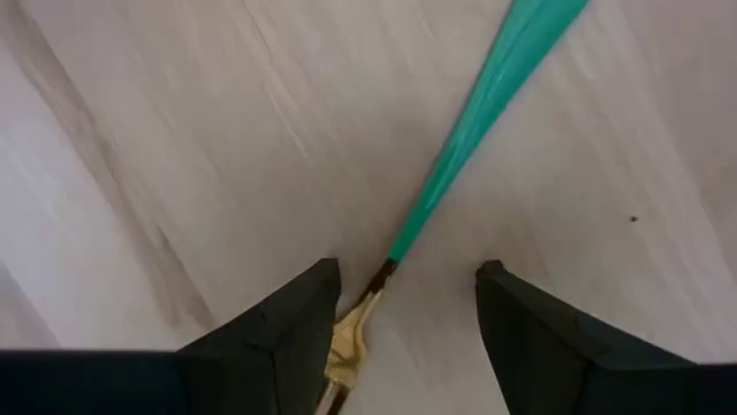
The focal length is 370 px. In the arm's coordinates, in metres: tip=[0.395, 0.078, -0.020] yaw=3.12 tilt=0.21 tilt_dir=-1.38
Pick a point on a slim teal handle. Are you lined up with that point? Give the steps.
Slim teal handle: at (484, 105)
Where the gripper would land: (406, 272)
Offset right in the picture ≈ 0.017 m
Offset up in the picture ≈ 0.045 m
Picture right, in the arm's axes = (cos(yaw), sin(yaw)) = (cos(3.12), sin(3.12)) = (-1.000, 0.022)
Picture up, in the arm's axes = (-sin(yaw), cos(yaw)) = (-0.022, -1.000)
Move = offset right × picture right + offset up × picture up = 0.017 × (-1.000, 0.022) + 0.045 × (-0.022, -1.000) = (-0.018, -0.045) m
Goal = tip + move = (0.395, 0.078) + (-0.018, -0.045) = (0.377, 0.033) m
Distance to move = √((-0.018)² + (-0.045)²) = 0.048 m
Lined up (within 0.02 m)? 0.048 ≥ 0.02, so no
